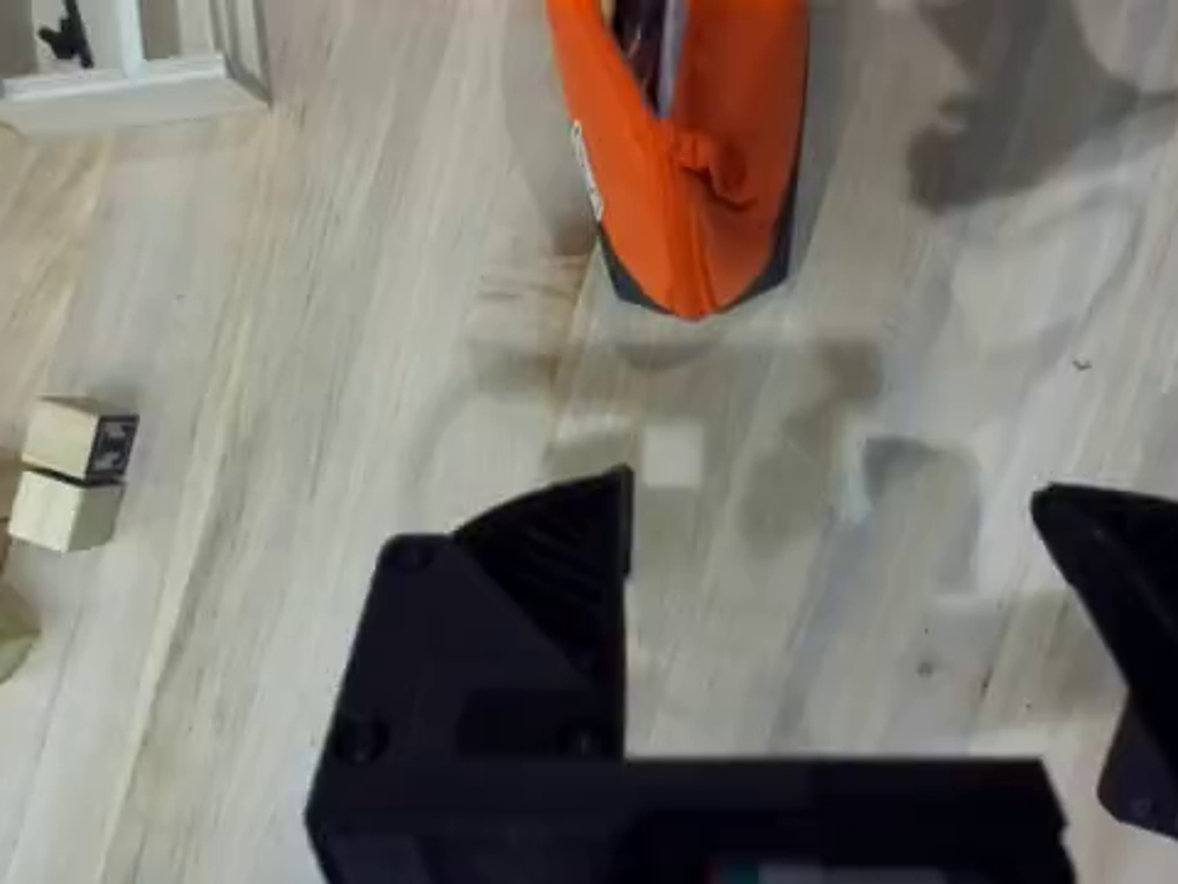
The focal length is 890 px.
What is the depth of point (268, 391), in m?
0.415
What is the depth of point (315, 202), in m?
0.411
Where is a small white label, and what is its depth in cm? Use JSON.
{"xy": [595, 195], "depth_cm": 36.4}
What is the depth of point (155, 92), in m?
0.380
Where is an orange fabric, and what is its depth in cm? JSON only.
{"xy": [693, 170], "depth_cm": 31.2}
